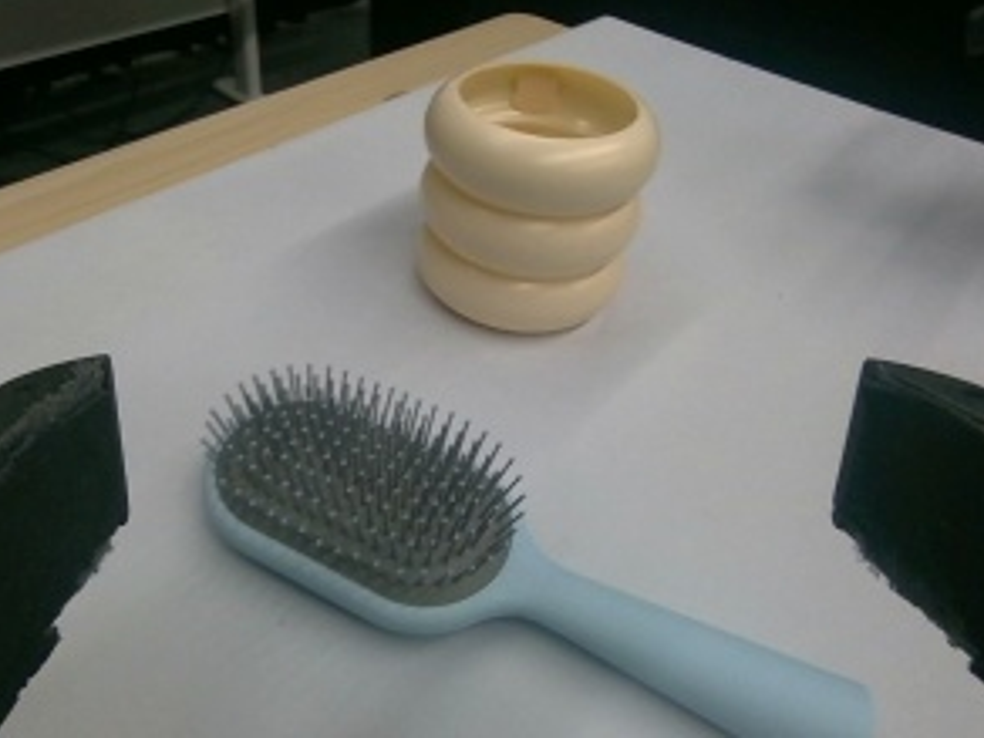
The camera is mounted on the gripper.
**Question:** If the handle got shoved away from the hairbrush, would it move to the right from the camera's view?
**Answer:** yes

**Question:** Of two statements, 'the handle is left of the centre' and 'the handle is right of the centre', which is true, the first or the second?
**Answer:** the second

